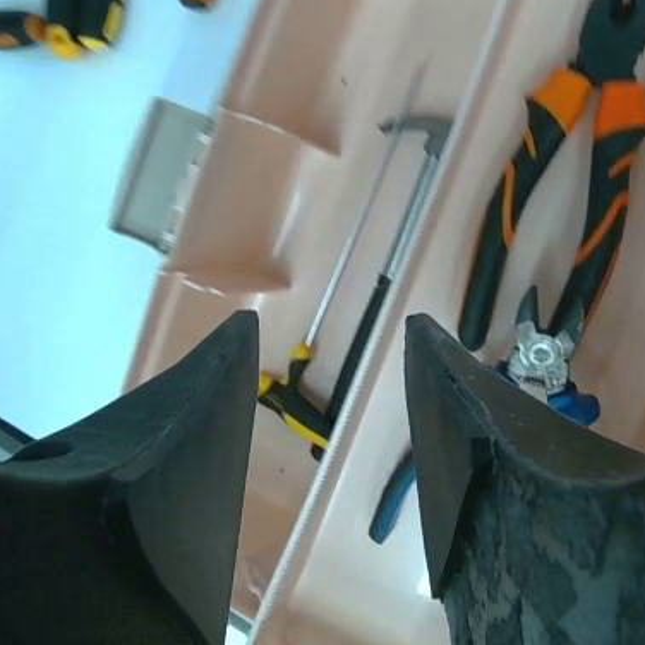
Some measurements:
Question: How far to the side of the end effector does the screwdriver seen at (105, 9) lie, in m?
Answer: 0.175 left

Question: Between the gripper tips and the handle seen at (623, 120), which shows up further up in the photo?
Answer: the handle seen at (623, 120)

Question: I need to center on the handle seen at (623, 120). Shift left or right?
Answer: right

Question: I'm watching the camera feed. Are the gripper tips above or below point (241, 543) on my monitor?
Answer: above

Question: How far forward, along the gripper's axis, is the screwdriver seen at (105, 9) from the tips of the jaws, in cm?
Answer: 38.1

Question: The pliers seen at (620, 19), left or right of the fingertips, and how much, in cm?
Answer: 12.7 right

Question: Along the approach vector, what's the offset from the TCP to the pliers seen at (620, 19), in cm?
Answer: 18.4

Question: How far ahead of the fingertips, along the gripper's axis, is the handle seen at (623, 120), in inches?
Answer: 5.6

